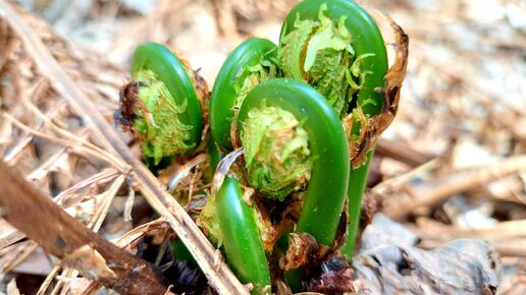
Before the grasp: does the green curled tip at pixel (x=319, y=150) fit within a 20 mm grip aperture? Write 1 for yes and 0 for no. 0
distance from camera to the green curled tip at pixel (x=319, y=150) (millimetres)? Around 246 mm.
